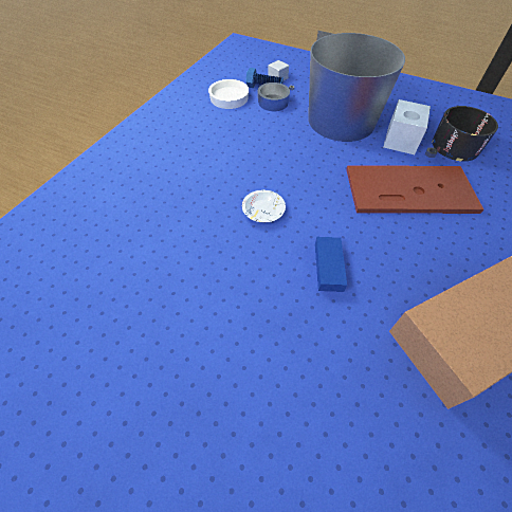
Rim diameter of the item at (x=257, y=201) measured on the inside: 52 millimeters
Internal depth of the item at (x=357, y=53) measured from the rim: 117 millimeters
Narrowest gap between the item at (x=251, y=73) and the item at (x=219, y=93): 8 millimeters
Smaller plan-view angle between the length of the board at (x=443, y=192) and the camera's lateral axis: 0 deg
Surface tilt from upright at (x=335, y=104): 6 deg
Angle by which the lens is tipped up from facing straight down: 34 deg
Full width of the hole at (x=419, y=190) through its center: 17 millimeters
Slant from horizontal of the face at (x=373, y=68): 84 deg
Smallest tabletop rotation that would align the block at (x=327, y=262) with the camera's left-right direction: 88 deg
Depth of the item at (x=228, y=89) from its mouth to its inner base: 13 millimeters
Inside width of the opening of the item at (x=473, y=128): 75 millimeters
